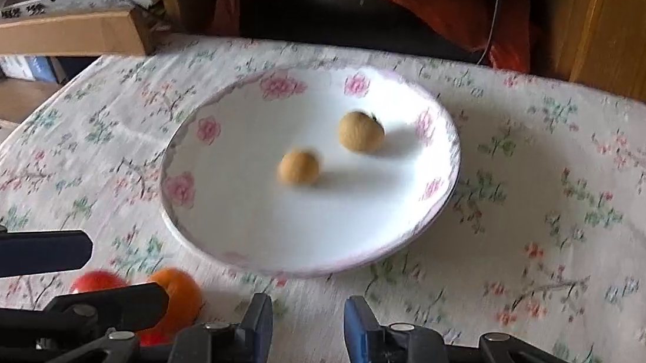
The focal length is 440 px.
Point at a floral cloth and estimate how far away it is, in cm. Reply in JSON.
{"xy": [564, 240], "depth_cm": 23.0}
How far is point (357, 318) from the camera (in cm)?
11.8
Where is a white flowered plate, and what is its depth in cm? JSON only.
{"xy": [224, 200], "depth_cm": 27.9}
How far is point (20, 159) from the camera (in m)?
0.344
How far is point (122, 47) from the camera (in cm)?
43.4
